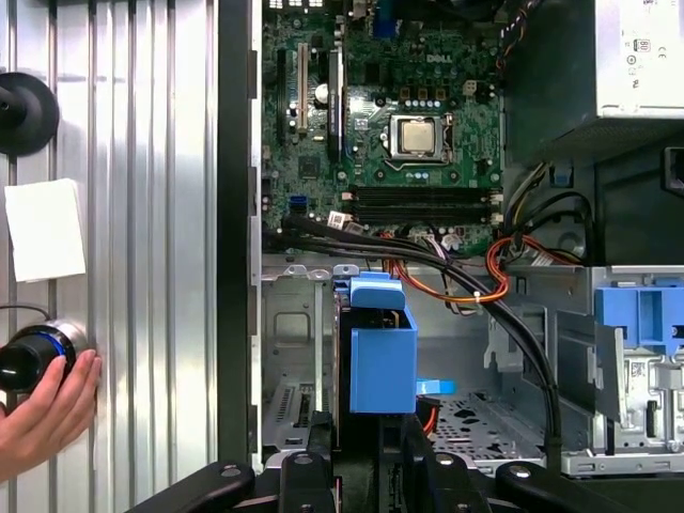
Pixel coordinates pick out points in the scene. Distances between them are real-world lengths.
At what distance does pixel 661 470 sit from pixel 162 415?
427 millimetres

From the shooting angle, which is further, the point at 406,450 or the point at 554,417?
the point at 554,417

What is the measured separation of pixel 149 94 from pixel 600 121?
414mm

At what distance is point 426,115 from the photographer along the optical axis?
1.399ft

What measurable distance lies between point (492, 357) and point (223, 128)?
30.2 cm

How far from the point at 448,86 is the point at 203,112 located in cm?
25.3

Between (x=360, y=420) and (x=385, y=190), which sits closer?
(x=360, y=420)

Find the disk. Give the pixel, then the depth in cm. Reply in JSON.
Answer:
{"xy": [382, 358], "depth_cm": 12.0}

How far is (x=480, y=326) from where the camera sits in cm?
44.5

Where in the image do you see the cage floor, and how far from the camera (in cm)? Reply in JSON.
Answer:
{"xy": [294, 354], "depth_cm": 43.2}

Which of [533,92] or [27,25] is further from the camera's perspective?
[27,25]

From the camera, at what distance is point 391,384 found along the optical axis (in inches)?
4.74

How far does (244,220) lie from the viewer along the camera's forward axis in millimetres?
264

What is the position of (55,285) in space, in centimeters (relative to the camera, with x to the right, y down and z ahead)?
(-29.2, 2.4, 42.5)

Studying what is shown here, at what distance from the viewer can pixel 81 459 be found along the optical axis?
1.401 ft

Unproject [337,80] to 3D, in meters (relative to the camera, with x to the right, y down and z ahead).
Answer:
(-0.004, -0.152, 0.354)

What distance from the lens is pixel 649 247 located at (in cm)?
36.5

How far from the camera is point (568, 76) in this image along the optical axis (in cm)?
32.6

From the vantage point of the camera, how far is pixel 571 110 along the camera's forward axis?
323mm
